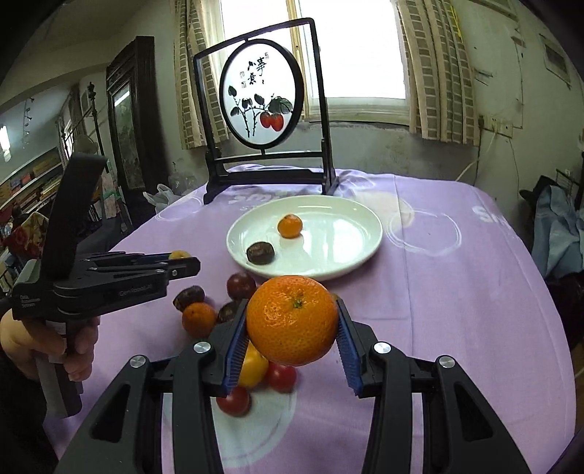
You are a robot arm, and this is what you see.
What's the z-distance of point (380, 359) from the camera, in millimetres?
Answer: 66 millimetres.
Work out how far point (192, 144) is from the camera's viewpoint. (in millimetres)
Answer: 1065 millimetres.
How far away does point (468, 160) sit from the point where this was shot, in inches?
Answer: 31.1 inches.
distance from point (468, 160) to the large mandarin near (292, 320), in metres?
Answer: 1.199 metres.
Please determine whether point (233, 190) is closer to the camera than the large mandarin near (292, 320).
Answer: No.
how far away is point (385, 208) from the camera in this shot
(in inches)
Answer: 16.9 inches.
